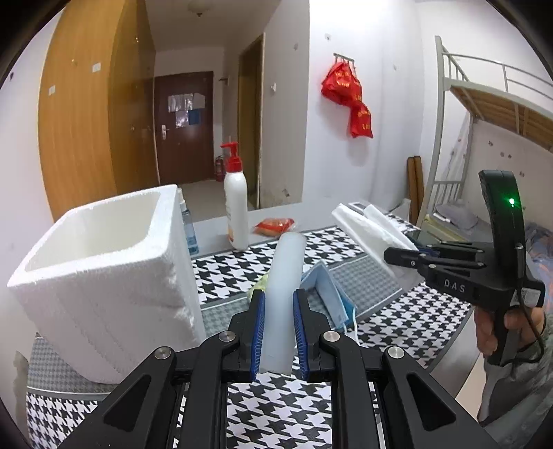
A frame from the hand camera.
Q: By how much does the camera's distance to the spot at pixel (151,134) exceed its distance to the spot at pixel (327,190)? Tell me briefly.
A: Depth difference is 3.4 feet.
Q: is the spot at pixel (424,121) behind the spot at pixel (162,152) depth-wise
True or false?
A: false
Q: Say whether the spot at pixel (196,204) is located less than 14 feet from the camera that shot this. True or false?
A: true
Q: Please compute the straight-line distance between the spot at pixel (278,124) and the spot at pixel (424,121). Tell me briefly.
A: My estimate is 5.7 feet.
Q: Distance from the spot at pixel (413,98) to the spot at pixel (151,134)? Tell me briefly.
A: Somewhere around 11.9 feet.
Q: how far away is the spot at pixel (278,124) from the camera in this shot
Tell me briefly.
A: Looks like 5.3 feet.
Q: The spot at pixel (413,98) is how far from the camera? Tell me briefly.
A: Close to 5.0 feet.
